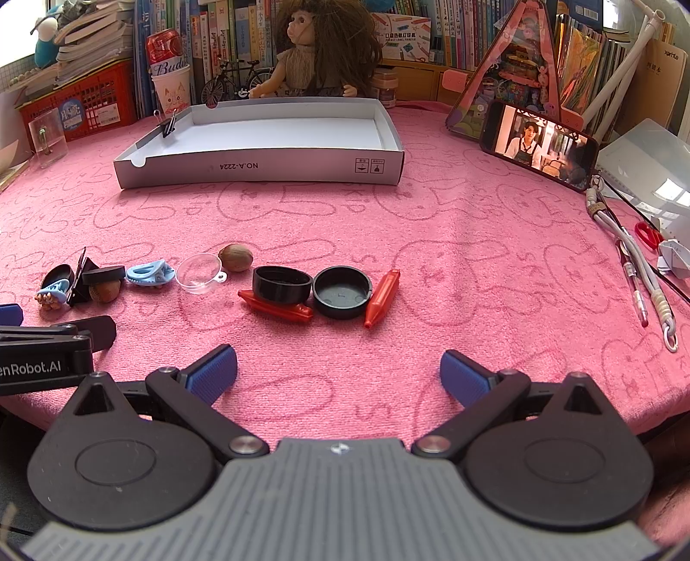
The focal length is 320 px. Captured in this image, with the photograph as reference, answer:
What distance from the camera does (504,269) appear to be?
0.702 feet

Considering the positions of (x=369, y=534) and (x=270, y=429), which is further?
(x=270, y=429)

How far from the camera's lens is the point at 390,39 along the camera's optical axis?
484mm

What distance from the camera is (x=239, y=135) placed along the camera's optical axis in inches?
15.53

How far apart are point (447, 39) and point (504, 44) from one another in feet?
0.740

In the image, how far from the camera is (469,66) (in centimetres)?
52.1

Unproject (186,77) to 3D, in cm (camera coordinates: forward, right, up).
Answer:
(47.2, -29.0, 37.2)

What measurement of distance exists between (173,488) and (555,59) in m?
0.511

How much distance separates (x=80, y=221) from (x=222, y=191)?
0.536 feet

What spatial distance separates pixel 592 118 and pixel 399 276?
2.062 ft

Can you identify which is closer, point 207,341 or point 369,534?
point 369,534

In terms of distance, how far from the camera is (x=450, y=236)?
0.240 meters

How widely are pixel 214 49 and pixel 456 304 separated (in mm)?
657

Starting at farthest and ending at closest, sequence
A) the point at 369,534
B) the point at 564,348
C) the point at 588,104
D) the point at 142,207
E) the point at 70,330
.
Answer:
the point at 588,104 > the point at 142,207 > the point at 564,348 > the point at 70,330 > the point at 369,534

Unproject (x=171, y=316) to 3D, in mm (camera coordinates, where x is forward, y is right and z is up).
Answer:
(173, -102, -25)

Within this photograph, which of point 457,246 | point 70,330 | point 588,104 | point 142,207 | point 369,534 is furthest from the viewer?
point 588,104

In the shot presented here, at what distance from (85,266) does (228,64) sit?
543 millimetres

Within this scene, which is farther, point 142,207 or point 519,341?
point 142,207

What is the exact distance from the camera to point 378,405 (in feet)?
0.466

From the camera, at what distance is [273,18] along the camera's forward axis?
0.469 meters

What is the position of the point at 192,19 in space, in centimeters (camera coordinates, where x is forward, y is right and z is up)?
(43.9, -29.8, 51.3)

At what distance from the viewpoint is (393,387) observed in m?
0.149

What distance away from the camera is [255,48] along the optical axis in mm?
516
